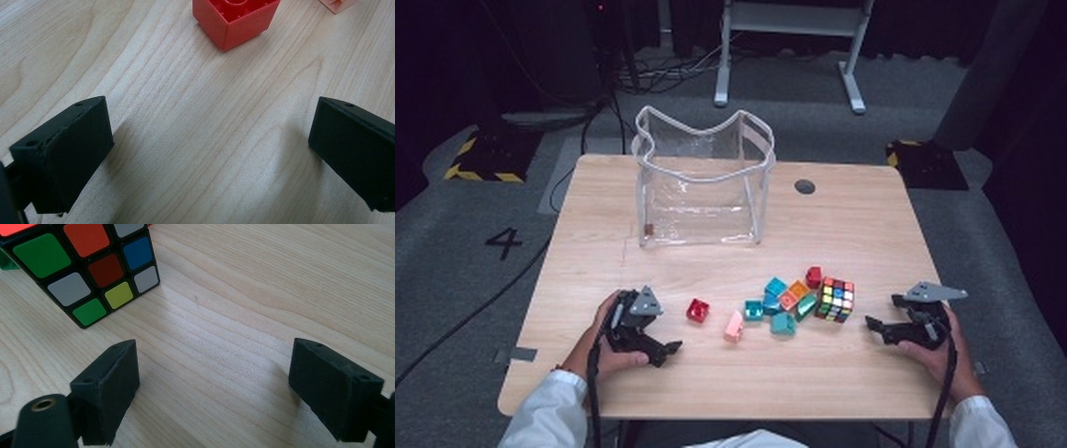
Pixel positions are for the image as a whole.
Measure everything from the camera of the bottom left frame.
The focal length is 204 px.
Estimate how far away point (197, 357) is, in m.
0.110
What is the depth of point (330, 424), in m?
0.067
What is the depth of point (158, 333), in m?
0.117
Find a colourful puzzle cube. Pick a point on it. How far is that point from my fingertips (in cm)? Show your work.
Where the fingertips would meet: at (213, 347), depth: about 11.2 cm
Colourful puzzle cube: at (85, 266), depth: about 9.7 cm
Forward = object depth - fingertip depth = 9.7 - 11.2 = -1.5 cm
Right of the fingertips: about -6.3 cm
Down from the fingertips: about -4.0 cm
Total distance = sqrt(forward^2 + right^2 + down^2) = sqrt((-1.5)^2 + (-6.3)^2 + (-4.0)^2) = 7.6 cm
